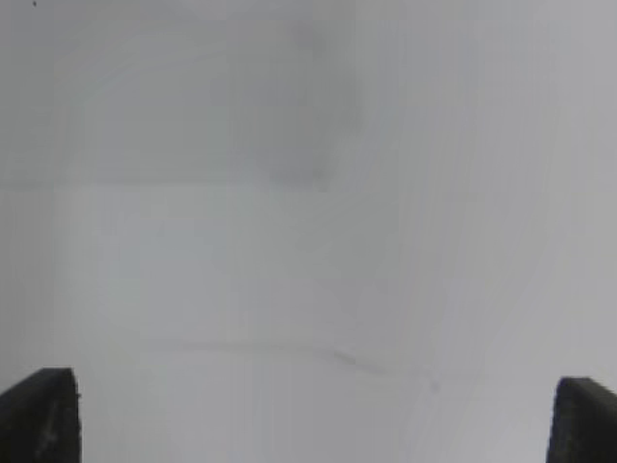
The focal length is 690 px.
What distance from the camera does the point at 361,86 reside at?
0.923 feet

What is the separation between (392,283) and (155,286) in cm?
9.8

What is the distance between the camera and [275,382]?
283 millimetres

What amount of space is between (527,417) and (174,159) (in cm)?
17.7

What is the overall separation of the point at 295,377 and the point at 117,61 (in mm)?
150

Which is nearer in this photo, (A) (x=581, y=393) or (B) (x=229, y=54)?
(A) (x=581, y=393)

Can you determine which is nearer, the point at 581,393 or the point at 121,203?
the point at 581,393

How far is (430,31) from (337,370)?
14.3 centimetres

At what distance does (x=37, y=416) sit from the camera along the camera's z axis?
103 mm

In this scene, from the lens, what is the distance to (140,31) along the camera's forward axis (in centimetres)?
28.8

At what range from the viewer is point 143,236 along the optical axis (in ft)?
0.942

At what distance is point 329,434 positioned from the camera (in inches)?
11.08

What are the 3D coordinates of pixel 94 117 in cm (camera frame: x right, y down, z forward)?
(-8.8, -4.7, 28.9)

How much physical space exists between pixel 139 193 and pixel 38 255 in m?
0.050

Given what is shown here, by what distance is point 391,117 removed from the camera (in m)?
0.280

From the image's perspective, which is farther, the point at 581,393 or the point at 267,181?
the point at 267,181

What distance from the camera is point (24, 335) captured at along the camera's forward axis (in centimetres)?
29.1

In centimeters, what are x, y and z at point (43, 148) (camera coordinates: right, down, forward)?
(-11.0, -3.4, 29.0)

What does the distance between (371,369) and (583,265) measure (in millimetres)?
94

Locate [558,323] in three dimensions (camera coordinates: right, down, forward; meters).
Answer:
(0.100, 0.037, 0.275)

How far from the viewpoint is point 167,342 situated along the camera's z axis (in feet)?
0.939
